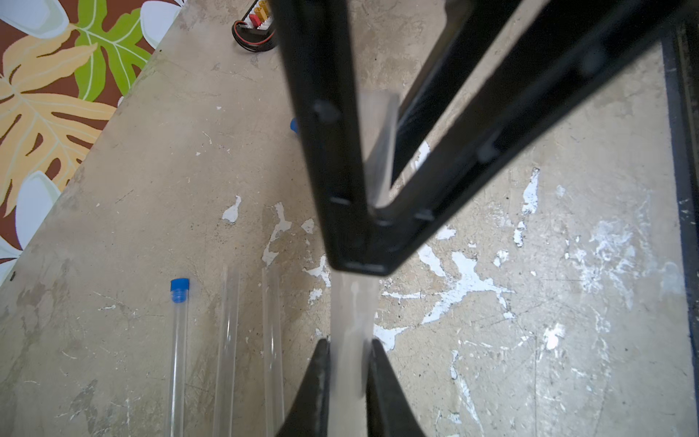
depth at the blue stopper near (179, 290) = 24.7 cm.
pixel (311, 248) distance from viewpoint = 23.9 cm.
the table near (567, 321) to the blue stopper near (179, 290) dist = 33.2 cm.
